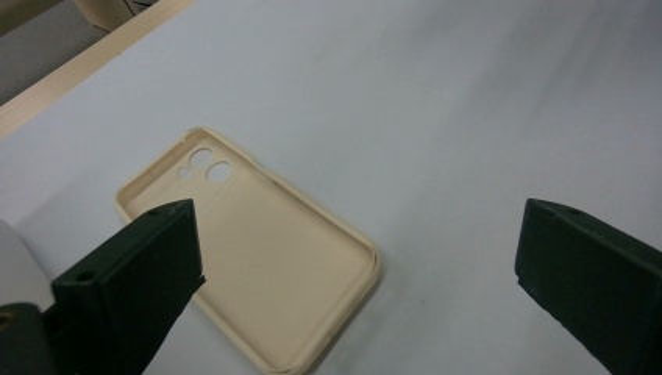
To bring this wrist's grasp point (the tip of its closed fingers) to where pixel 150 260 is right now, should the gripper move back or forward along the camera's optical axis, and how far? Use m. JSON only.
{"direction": "back", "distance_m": 0.044}

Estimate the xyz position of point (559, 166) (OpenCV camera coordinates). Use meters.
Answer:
(0.136, -0.013, 0.200)

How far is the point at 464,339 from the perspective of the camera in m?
0.157

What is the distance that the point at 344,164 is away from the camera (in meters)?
0.222

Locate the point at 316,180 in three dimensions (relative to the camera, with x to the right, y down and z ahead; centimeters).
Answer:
(-0.9, -0.5, 21.9)

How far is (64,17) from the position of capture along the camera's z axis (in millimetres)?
1920

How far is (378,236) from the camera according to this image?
0.628 feet

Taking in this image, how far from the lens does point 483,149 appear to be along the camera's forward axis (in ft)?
0.703

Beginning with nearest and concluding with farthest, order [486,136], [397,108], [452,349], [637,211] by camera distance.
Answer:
[452,349] < [637,211] < [486,136] < [397,108]

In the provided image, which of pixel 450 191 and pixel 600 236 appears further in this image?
pixel 450 191

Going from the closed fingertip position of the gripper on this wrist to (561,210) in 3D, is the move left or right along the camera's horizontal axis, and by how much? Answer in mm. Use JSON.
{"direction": "right", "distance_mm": 44}

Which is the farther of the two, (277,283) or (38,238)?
(38,238)

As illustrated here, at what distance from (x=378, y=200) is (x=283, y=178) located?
0.064 m

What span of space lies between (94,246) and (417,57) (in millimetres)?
268

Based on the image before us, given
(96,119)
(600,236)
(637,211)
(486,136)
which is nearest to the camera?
(600,236)

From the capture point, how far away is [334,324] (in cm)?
16.8

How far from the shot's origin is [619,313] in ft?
0.199

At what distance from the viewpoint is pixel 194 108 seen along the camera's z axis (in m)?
0.275

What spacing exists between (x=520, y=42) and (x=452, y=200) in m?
0.158

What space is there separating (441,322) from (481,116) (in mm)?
141

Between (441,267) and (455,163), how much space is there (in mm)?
70

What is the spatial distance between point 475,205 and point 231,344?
0.151 meters

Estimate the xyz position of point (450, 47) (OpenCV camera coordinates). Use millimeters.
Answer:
(96, -113, 272)

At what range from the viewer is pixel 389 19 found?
11.97 inches

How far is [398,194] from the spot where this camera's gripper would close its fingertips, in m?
0.096

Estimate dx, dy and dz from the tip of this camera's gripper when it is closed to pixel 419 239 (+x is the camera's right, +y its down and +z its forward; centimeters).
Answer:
(3.9, 2.1, 7.3)

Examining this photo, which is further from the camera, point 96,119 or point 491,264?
point 96,119
